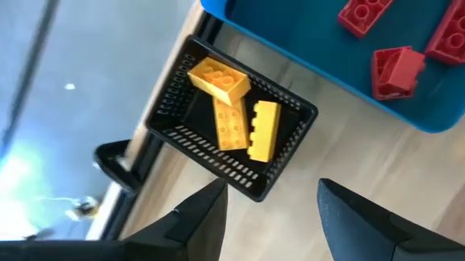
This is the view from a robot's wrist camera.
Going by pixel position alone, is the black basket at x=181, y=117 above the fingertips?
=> yes
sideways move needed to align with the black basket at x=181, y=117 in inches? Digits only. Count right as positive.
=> -4
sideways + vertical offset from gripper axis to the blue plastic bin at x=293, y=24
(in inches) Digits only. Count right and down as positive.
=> 1, -3
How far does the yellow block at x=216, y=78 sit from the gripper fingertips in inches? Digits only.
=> 8
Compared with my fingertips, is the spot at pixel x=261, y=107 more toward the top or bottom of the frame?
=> top
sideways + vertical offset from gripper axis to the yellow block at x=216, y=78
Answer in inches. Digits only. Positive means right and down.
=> -2, -1
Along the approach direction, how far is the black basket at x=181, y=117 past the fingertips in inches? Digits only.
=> 9
